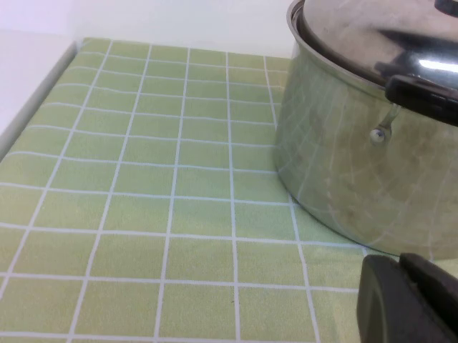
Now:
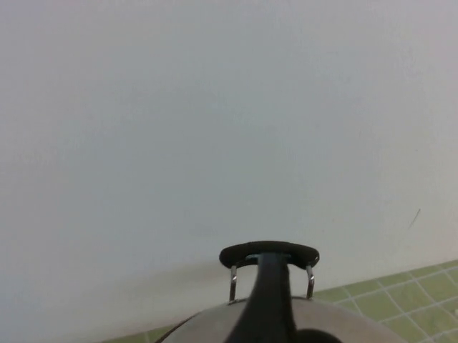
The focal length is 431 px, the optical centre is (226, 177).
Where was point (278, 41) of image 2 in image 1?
out of view
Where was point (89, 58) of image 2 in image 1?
out of view
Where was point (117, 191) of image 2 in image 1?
out of view
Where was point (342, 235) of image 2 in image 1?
out of view
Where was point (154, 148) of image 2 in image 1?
out of view
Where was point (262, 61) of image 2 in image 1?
out of view
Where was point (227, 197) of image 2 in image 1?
out of view
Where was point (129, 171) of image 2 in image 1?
out of view
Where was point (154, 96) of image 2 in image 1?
out of view
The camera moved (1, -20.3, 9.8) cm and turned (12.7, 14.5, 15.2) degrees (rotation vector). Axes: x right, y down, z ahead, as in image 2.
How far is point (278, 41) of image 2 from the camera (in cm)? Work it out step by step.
Match in image 1: out of view, so can't triangulate
Depth: about 36.1 cm
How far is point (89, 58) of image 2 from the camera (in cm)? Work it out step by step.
Match in image 1: out of view, so can't triangulate
Depth: about 32.1 cm
